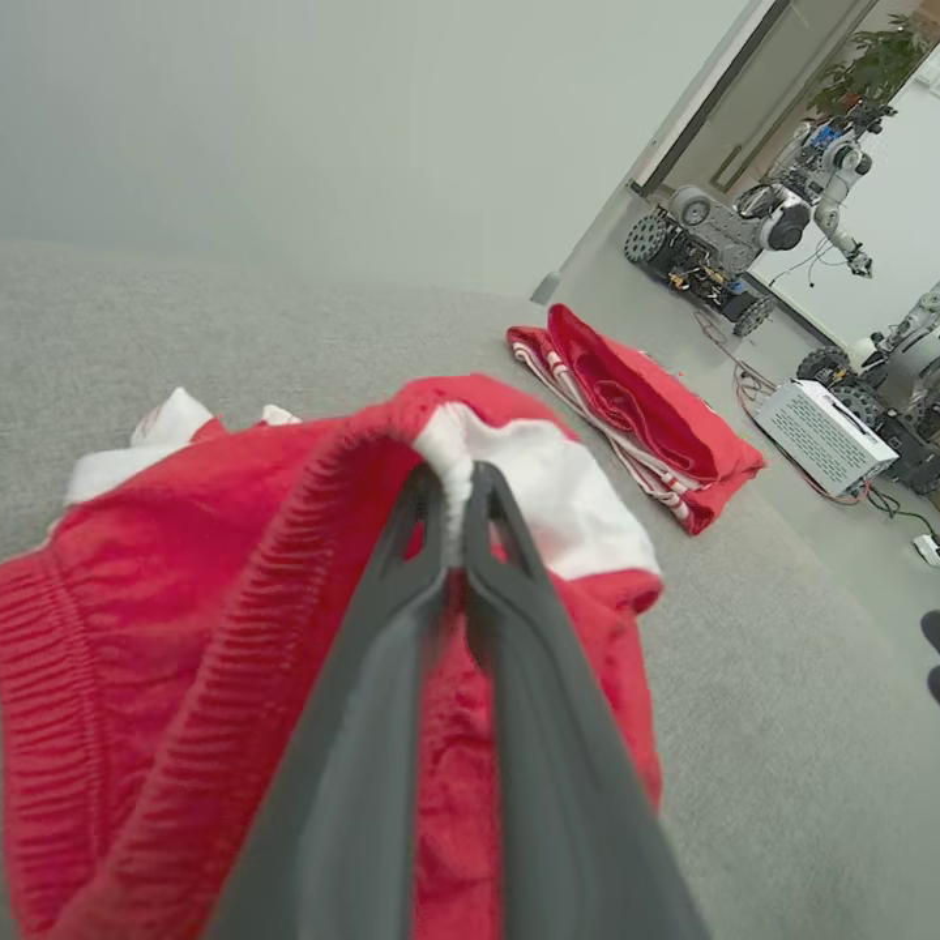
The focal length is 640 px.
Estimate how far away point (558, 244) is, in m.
1.10
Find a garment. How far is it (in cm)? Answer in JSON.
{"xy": [686, 458], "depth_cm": 40.3}
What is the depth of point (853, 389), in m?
2.29
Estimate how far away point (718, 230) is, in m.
2.66
